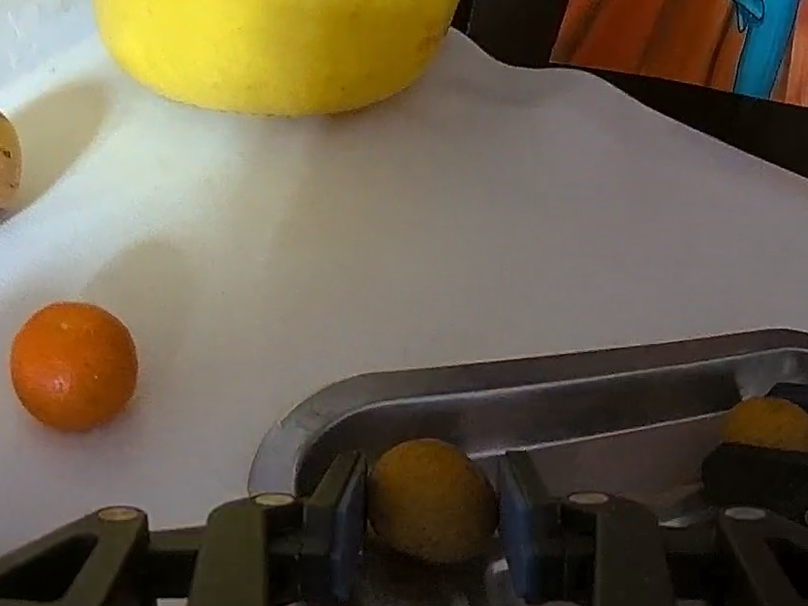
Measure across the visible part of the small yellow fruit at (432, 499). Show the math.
Actual size ≈ 2.7 cm
Opposite edges: (431, 563), (434, 439)
Apparent size = √((434 − 431)² + (563 − 439)²) = 124 px
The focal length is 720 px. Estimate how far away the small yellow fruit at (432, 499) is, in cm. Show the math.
Distance = focal length × actual size ÷ apparent size = 720 × 2.7 ÷ 124 = 15.7 cm
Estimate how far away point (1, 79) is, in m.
0.29
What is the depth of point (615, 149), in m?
0.35
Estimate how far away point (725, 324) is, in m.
0.26
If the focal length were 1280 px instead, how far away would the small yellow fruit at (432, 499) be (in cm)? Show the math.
Distance = focal length × actual size ÷ apparent size = 1280 × 2.7 ÷ 124 = 27.9 cm
